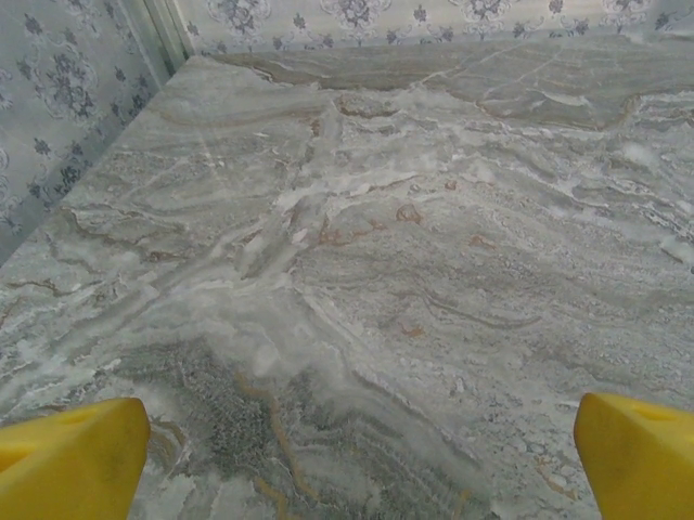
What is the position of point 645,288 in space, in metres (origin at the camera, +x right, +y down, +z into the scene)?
(0.130, 0.012, 0.187)

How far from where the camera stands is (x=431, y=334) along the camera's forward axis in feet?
0.608

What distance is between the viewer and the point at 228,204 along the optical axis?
262 millimetres

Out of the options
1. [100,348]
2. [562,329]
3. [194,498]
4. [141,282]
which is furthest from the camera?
[141,282]

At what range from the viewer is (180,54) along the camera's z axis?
0.439m

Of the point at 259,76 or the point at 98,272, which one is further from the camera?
the point at 259,76

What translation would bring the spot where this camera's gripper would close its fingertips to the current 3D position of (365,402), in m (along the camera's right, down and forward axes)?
(0.004, 0.021, 0.076)

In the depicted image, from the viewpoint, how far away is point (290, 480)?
0.501ft

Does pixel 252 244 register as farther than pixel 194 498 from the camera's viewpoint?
Yes

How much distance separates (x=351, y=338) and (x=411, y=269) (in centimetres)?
4.7

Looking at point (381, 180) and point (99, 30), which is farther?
point (99, 30)

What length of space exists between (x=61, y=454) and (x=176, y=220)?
0.673 feet

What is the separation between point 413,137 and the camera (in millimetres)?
284

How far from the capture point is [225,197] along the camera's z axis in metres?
0.266

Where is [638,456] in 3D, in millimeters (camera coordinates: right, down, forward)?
(50, 34, 74)

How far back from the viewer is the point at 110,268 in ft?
0.779

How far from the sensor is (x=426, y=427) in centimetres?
15.9

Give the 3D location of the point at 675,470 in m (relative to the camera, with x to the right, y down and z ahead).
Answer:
(0.050, 0.033, 0.066)

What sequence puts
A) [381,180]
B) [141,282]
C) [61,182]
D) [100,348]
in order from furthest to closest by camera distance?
[61,182] → [381,180] → [141,282] → [100,348]

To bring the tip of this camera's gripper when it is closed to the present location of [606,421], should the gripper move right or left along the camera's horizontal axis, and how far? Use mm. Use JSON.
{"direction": "right", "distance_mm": 49}

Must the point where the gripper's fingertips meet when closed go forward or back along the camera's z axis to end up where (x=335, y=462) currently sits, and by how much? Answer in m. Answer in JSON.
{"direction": "forward", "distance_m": 0.062}

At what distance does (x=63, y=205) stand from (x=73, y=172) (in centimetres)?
8.6

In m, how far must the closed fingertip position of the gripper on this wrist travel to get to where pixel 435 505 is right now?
0.073

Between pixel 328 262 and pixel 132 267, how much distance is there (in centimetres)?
11.1

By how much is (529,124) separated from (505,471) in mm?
220

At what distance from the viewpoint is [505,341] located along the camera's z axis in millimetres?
179

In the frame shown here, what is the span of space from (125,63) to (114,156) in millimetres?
144
